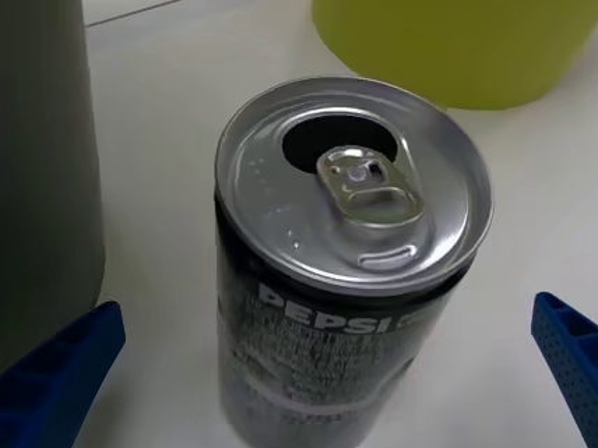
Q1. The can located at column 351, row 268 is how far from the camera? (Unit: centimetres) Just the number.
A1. 9.0

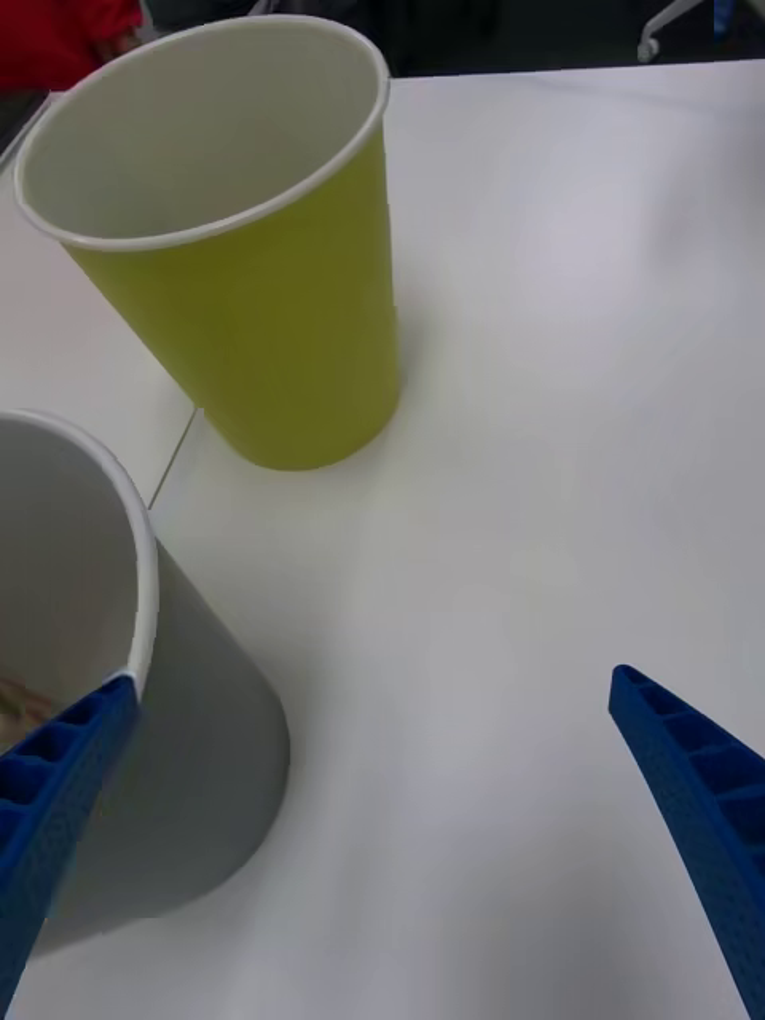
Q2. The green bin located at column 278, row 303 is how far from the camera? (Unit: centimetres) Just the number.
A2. 33.2

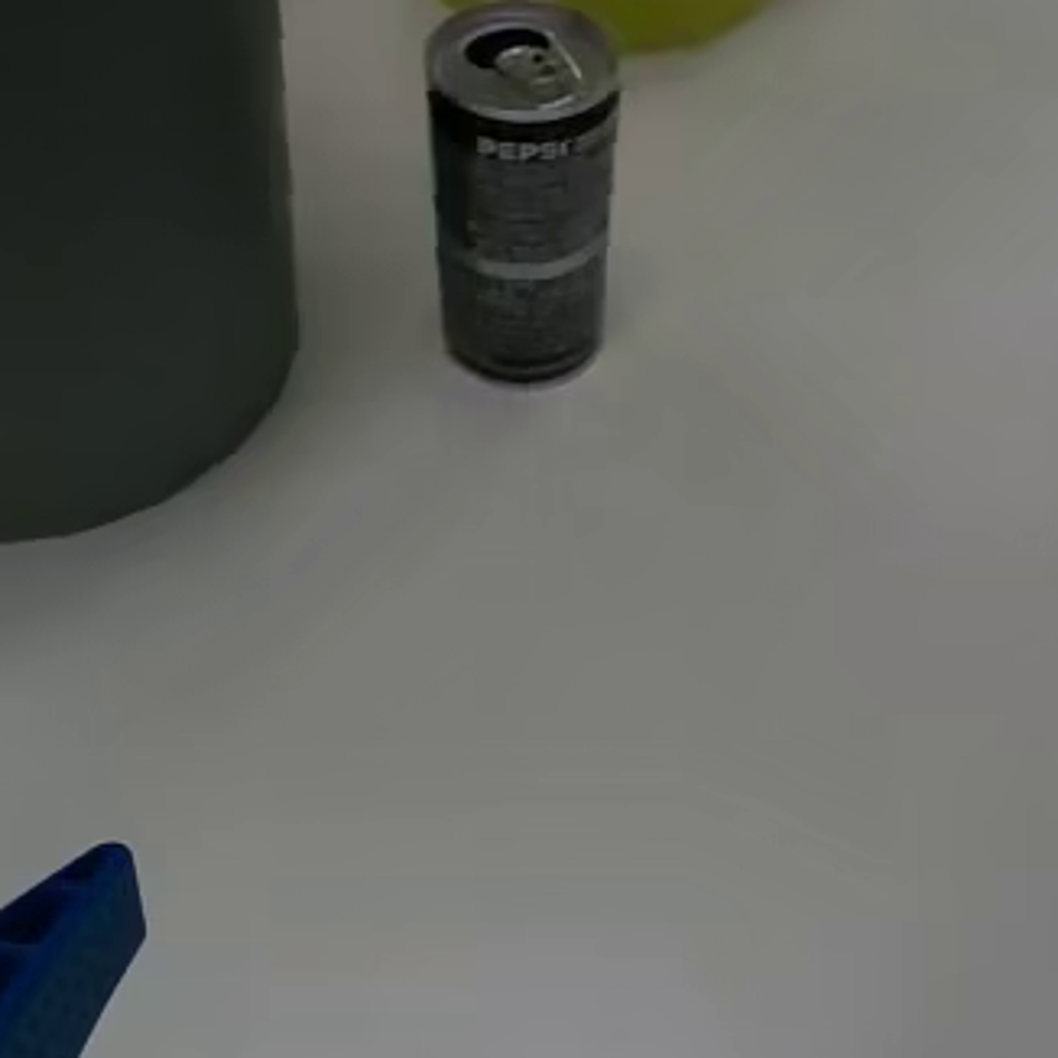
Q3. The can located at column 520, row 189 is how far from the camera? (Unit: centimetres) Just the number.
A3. 34.0

